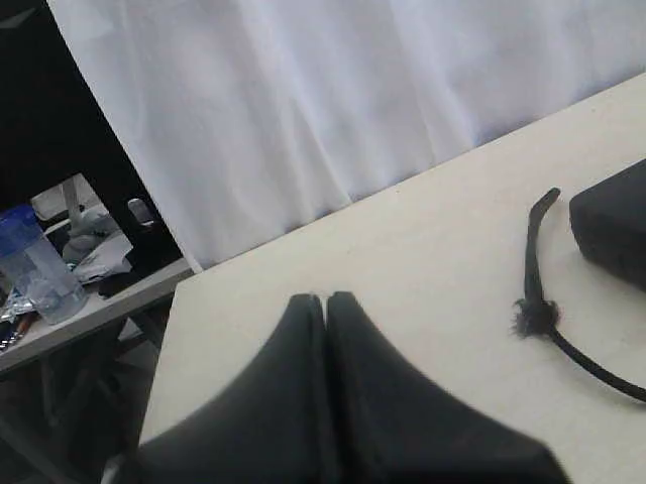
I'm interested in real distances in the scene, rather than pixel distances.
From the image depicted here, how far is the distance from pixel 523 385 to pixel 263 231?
42.7 centimetres

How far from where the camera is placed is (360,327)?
96 mm

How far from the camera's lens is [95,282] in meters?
0.832

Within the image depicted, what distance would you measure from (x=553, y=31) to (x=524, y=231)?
33.1 cm

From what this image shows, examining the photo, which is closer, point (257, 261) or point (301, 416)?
point (301, 416)

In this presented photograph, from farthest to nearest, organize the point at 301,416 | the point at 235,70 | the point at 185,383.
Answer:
the point at 235,70 → the point at 185,383 → the point at 301,416

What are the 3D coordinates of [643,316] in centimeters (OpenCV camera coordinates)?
(22.0, 6.6, 34.3)

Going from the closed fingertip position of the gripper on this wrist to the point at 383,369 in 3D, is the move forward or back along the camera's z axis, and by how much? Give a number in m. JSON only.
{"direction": "back", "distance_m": 0.040}

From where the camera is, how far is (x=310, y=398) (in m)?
0.072

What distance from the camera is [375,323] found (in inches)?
17.71

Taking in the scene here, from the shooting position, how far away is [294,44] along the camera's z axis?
59.3cm

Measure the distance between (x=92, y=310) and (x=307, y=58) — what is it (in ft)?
1.634

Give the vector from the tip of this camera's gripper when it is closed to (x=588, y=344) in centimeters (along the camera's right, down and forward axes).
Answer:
(18.0, 5.3, 22.1)

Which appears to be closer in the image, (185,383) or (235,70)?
(185,383)

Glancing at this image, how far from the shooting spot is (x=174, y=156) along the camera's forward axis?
24.44 inches

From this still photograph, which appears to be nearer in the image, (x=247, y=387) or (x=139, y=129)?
(x=247, y=387)

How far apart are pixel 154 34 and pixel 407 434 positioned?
0.582m

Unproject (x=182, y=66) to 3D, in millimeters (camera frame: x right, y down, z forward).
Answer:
(-160, -177, 576)

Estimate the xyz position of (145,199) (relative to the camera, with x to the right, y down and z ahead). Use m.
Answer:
(-0.279, -0.033, 0.794)

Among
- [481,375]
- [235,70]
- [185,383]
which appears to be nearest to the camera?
[481,375]

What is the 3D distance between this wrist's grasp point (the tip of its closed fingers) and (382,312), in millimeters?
349

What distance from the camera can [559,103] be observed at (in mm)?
697

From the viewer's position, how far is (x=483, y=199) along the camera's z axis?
1.846 ft

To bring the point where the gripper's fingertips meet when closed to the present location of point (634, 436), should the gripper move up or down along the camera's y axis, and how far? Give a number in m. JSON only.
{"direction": "down", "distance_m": 0.088}

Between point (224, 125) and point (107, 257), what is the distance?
377 millimetres

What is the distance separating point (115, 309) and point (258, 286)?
0.959 ft

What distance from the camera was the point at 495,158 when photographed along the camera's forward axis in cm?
63.9
